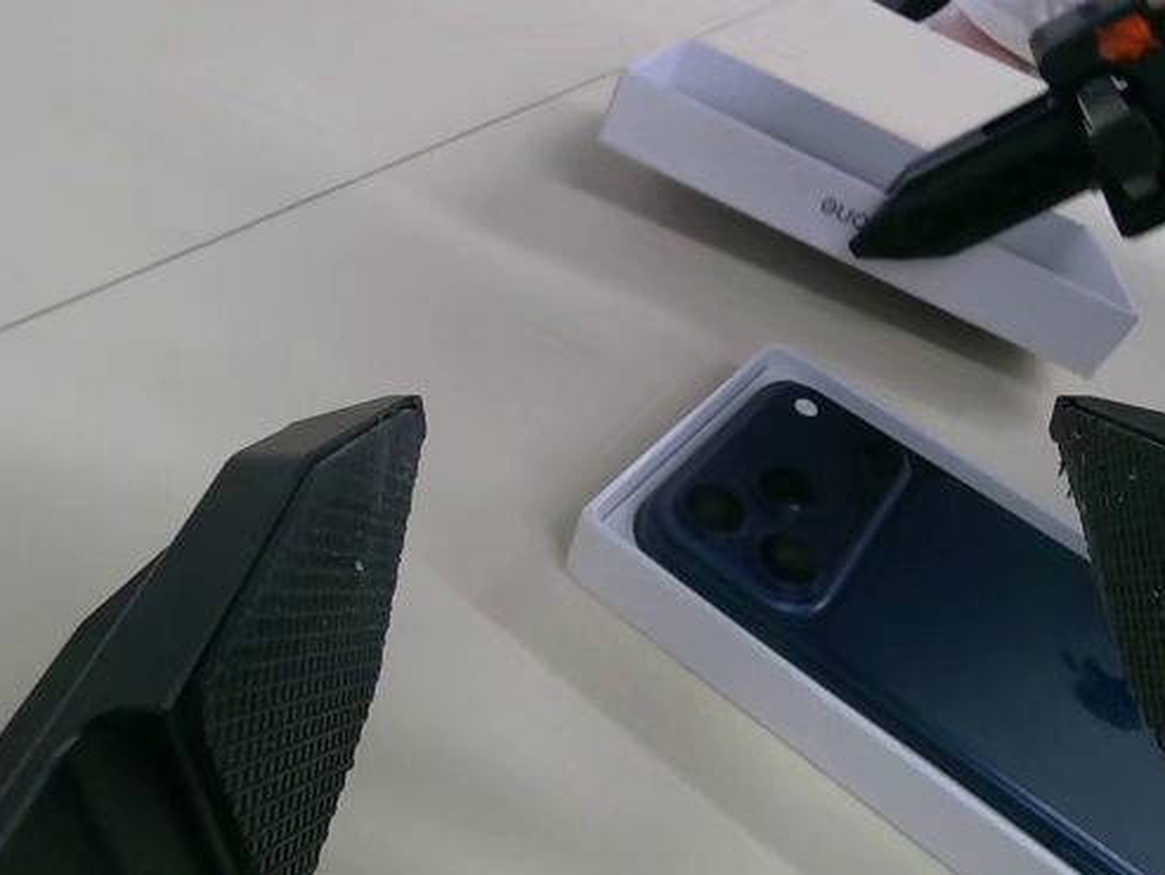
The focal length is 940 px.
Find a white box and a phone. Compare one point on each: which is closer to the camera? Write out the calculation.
White box: at (712, 121), depth ≈ 29.1 cm
Phone: at (927, 606), depth ≈ 19.7 cm
Depths: 19.7 < 29.1
Answer: phone
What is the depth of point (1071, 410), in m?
0.100
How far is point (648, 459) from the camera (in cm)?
20.8
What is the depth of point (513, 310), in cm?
26.1
